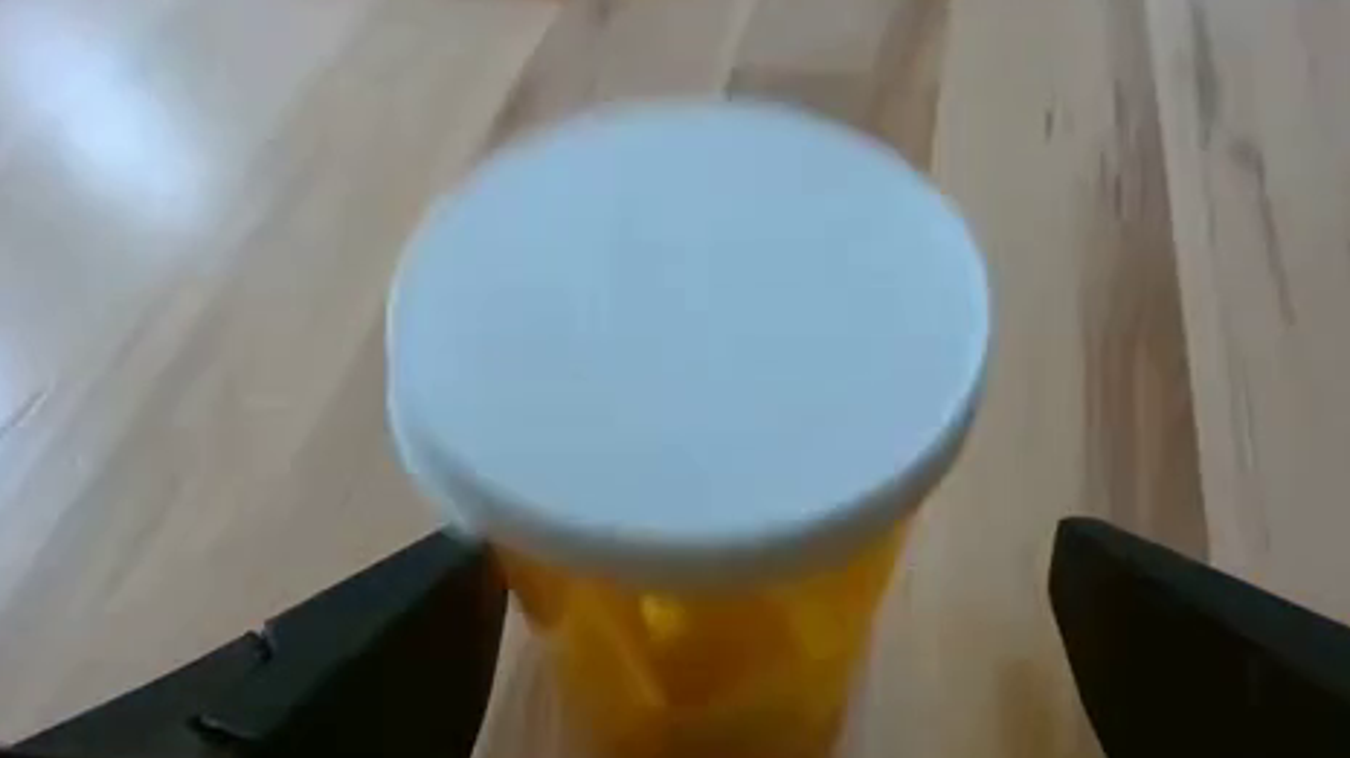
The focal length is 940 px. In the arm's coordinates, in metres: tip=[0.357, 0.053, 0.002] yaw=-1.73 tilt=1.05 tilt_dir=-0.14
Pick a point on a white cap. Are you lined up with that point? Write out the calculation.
White cap: at (686, 332)
Where the gripper would land if lowered vertically: (801, 564)
Gap right in the image ≈ -0.011 m
Gap up in the image ≈ -0.010 m (measured parallel to the ground, though from here the point appears above the landing spot)
Image right, in the arm's axes = (cos(yaw), sin(yaw)) = (cos(-1.73), sin(-1.73)) = (-0.159, -0.987)
Image up, in the arm's axes = (-sin(yaw), cos(yaw)) = (0.987, -0.159)
Move = gap right · image right + gap up · image up = -0.011 · (-0.159, -0.987) + (-0.010) · (0.987, -0.159) = (-0.008, 0.012) m
Goal = tip + move = (0.357, 0.053) + (-0.008, 0.012) = (0.349, 0.065) m
Distance to move = √((-0.008)² + 0.012²) = 0.014 m
Lined up (within 0.02 m)? 0.014 < 0.02, so yes
